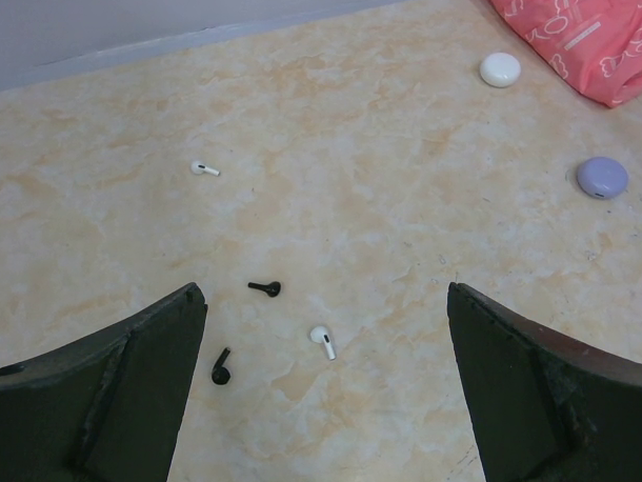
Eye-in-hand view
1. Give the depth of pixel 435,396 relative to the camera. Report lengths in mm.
361 millimeters
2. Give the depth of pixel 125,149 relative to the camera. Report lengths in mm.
481 millimeters
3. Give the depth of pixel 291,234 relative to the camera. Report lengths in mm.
432 millimeters
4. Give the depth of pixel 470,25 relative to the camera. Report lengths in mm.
568 millimeters
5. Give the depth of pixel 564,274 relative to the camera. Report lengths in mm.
408 millimeters
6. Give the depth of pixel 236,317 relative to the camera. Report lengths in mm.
394 millimeters
